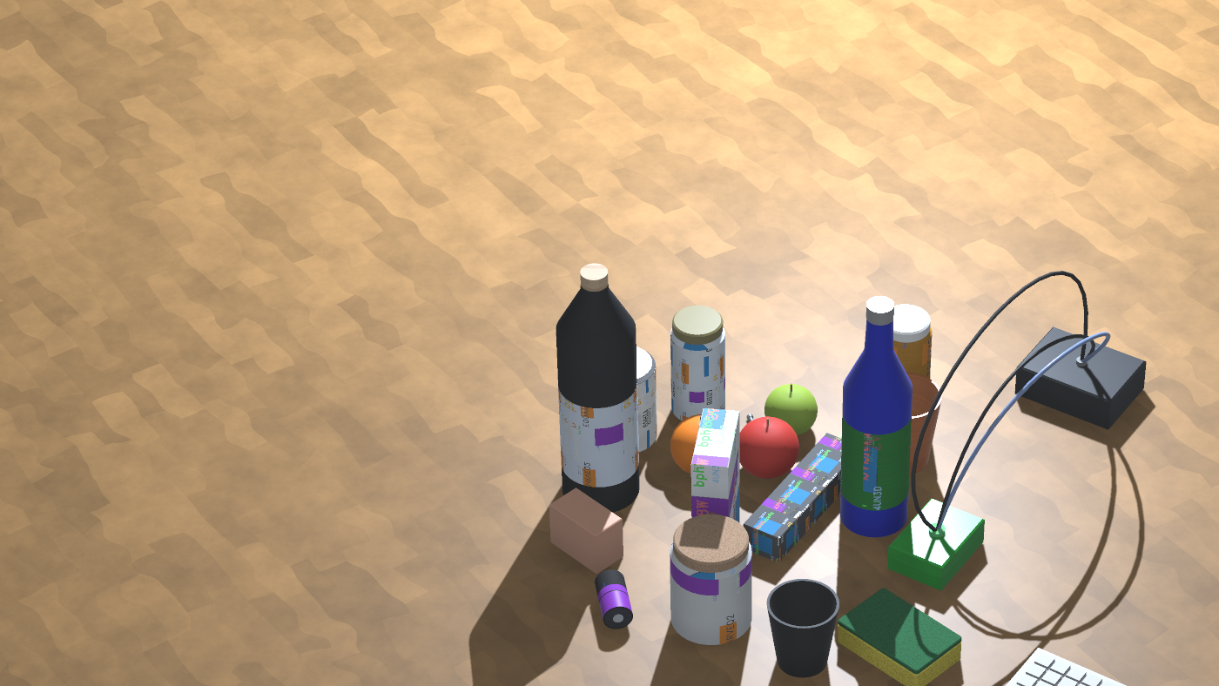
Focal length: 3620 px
From this photo, how wide is the bottle at (598, 394), in feet? Just the number.
0.3
What's the block at (586, 530)'s width, in feet? Just the number.
0.2
Set the gripper width for the jar at (710, 580): how wide is it, in feet? Just the number.
0.3
Please report the distance between the lens and the bottle at (598, 394). Answer in feet. Just the number.
13.0
